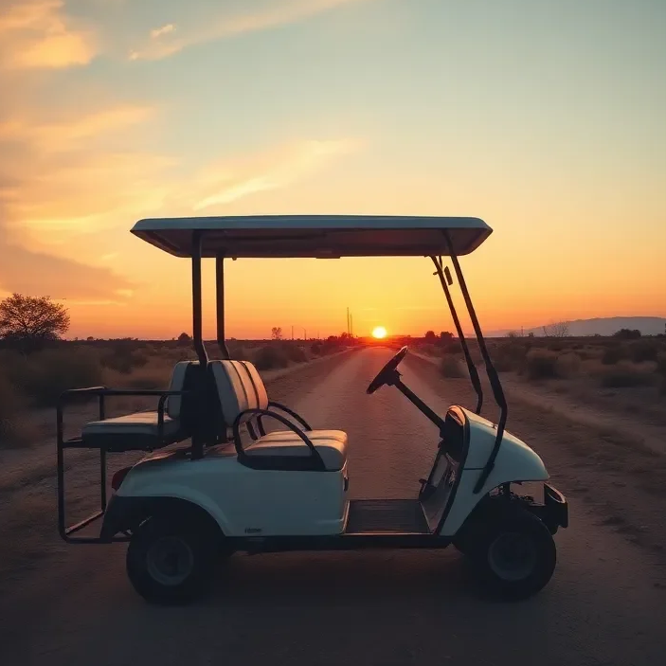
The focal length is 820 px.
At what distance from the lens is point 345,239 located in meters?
6.55

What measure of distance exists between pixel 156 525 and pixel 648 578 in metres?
3.64

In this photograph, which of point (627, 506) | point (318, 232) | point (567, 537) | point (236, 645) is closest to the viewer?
point (236, 645)

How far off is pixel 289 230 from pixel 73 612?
3.02 m

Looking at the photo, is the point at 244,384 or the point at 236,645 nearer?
the point at 236,645

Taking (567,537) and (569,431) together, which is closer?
(567,537)

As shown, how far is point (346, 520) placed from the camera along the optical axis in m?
5.97

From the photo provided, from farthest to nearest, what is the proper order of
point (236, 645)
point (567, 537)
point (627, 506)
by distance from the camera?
point (627, 506)
point (567, 537)
point (236, 645)

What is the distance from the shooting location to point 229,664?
4.64 m

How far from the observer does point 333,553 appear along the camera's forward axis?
7.10 metres

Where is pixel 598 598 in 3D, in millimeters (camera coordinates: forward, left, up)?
(5653, -1814, -1813)

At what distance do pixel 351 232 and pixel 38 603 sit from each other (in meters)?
3.51

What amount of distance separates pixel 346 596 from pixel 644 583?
86.7 inches

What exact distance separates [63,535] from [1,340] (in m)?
41.7

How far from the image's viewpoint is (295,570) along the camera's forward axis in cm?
656

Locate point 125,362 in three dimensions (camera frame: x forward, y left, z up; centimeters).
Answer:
(3731, 944, -133)

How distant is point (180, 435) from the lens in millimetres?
6109

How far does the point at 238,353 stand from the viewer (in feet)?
175

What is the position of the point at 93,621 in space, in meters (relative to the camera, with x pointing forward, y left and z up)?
(5.43, 1.57, -1.89)

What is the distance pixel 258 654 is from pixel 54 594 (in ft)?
6.85

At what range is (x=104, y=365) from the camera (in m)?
35.2

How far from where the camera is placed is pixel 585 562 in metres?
6.60

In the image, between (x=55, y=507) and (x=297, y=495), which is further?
(x=55, y=507)
